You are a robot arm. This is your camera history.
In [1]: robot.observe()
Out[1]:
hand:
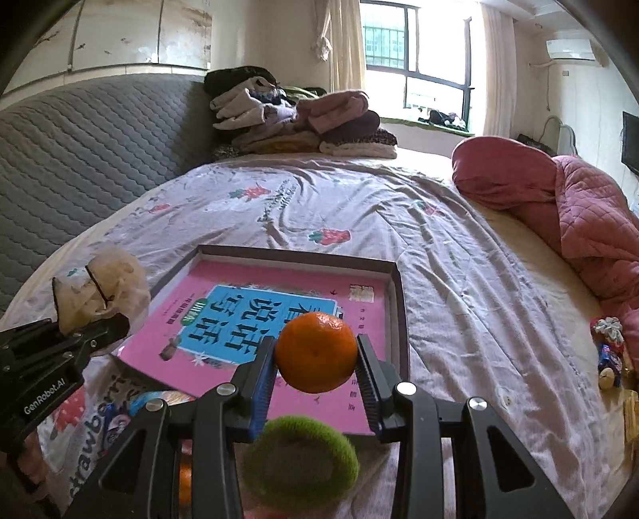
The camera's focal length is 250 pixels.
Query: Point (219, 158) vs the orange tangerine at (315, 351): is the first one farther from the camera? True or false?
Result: true
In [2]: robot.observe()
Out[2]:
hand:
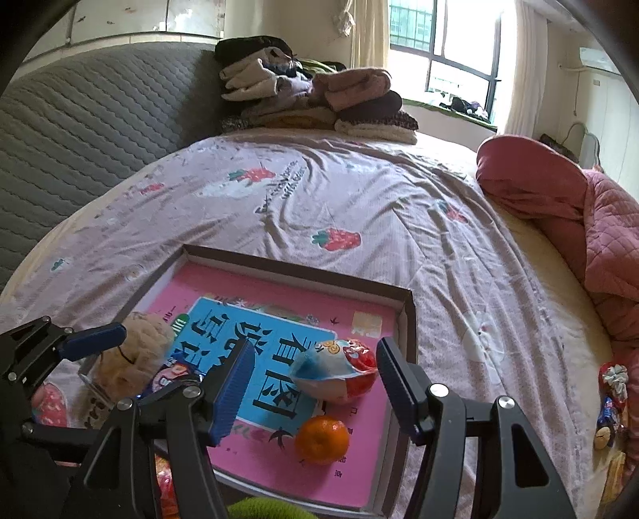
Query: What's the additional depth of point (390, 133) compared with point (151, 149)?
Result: ~21.4 cm
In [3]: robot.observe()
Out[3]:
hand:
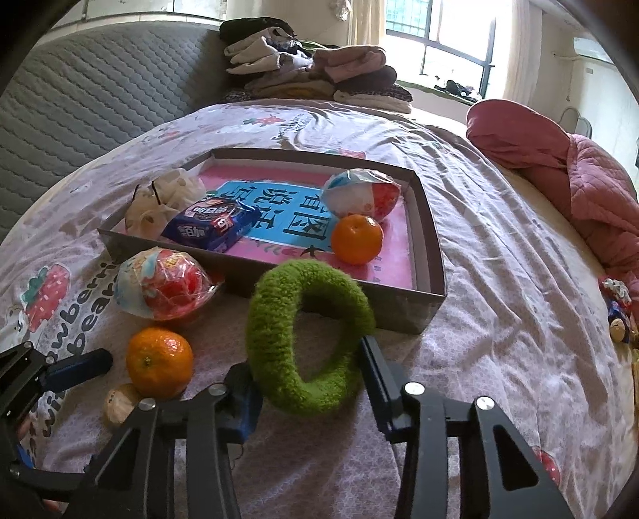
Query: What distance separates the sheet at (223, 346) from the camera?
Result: ~13.3 cm
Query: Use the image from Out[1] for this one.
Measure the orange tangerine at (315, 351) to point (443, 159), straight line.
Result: ~151.6 cm
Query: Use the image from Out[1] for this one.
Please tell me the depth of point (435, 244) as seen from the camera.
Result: ~39.6 cm
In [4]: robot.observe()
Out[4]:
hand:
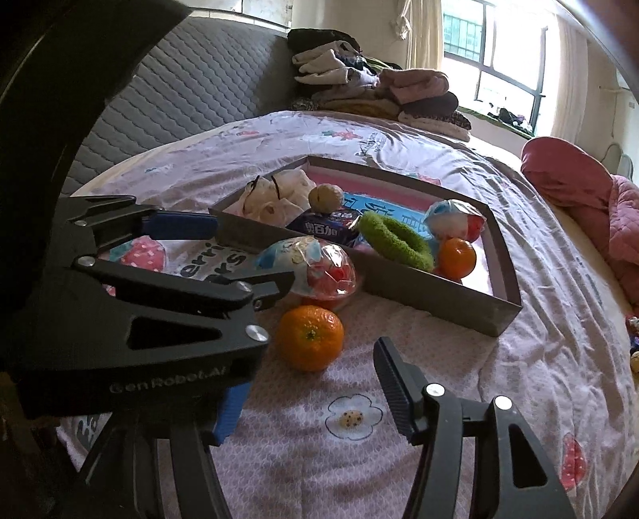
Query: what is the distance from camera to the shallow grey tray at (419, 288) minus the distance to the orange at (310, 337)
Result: ~4.1 cm
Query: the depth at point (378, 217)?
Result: ~18.9 cm
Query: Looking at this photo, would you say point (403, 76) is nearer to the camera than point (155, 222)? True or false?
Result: false
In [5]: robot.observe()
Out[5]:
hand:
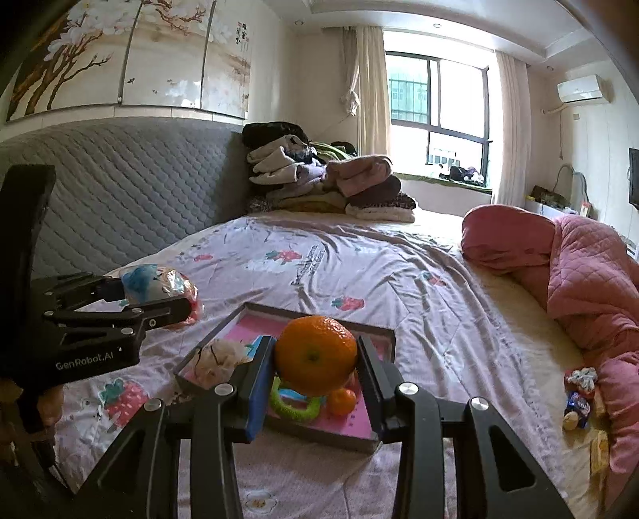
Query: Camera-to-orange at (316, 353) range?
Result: ~10.1 cm
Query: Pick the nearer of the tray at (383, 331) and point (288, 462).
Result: point (288, 462)
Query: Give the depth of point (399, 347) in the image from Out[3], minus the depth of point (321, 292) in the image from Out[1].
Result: -16.4 cm
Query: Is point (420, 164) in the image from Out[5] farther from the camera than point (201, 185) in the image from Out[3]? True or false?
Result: true
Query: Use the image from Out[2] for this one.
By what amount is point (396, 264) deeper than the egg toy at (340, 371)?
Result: ~16.6 cm
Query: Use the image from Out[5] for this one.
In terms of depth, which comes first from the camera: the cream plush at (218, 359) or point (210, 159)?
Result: the cream plush at (218, 359)
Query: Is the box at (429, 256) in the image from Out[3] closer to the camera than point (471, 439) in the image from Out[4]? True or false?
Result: false
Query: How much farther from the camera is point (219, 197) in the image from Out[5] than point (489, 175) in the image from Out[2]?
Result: 64.4 cm
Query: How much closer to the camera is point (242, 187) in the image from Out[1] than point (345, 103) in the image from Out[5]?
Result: 158.9 cm
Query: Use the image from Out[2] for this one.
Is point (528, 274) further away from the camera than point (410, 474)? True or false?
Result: true
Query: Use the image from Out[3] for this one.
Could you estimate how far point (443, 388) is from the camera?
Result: ~11.7 cm
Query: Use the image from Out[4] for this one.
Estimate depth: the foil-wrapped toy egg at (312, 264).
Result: ~14.7 cm
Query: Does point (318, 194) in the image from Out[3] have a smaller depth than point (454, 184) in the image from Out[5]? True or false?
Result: true
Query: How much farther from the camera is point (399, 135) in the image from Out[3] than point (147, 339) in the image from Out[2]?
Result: 31.1 cm
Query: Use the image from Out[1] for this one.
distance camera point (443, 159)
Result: ~118.7 cm
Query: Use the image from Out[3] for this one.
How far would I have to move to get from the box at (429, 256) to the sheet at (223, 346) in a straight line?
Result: ~15.7 cm
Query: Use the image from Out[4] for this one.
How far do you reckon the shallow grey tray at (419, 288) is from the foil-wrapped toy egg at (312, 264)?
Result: ~8.5 cm
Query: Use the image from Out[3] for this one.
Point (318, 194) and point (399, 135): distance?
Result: ~38.1 cm
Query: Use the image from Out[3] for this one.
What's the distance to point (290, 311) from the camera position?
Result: ~8.9 cm
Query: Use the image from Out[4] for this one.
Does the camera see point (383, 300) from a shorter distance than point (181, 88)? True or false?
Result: true
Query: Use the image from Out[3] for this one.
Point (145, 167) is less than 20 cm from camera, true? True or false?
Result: false
